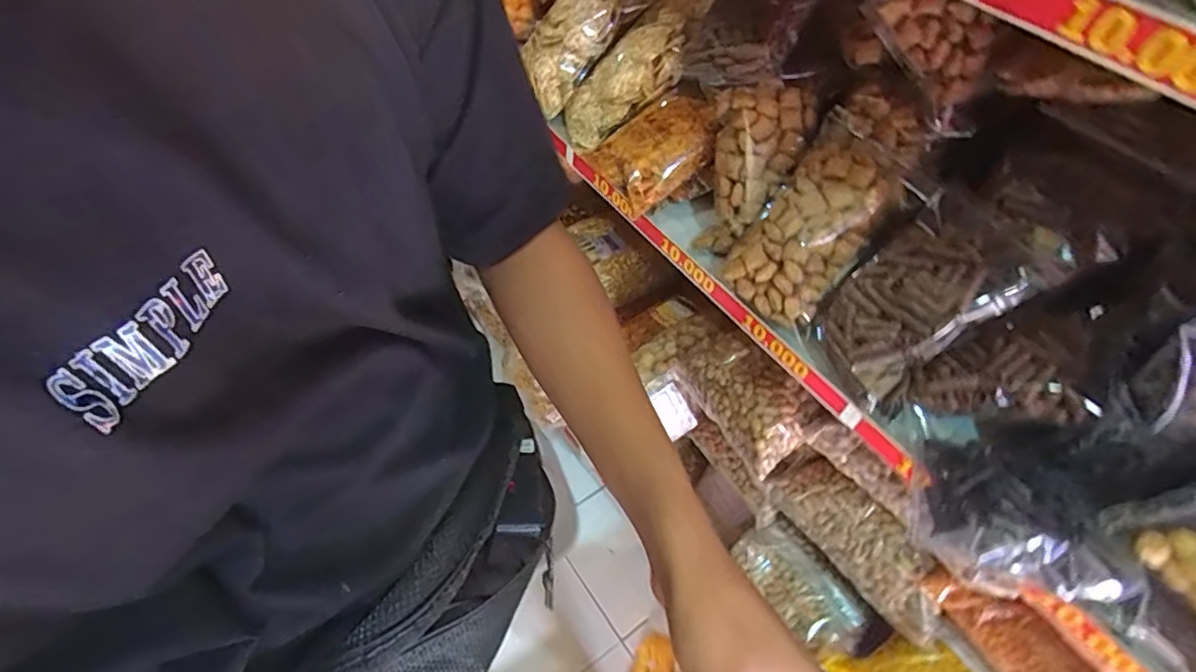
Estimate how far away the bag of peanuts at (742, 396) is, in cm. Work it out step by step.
Opposite edges: (702, 340), (796, 450)
Actual size ≈ 19.4 cm
Apparent size = √((796 - 702)² + (450 - 340)²) = 145 px
Focal length ≈ 580 px
Distance from the camera = focal length · actual size / apparent size = 580 · 19.4 / 145 = 77.6 cm
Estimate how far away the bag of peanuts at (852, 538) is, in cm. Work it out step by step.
Opposite edges: (776, 474), (934, 638)
Actual size ≈ 29.4 cm
Apparent size = √((934 - 776)² + (638 - 474)²) = 228 px
Distance from the camera = focal length · actual size / apparent size = 580 · 29.4 / 228 = 74.8 cm
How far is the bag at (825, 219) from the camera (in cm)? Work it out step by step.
Opposite edges: (907, 102), (752, 309)
Actual size ≈ 26.7 cm
Apparent size = √((907 - 752)² + (309 - 102)²) = 259 px
Distance from the camera = focal length · actual size / apparent size = 580 · 26.7 / 259 = 59.8 cm
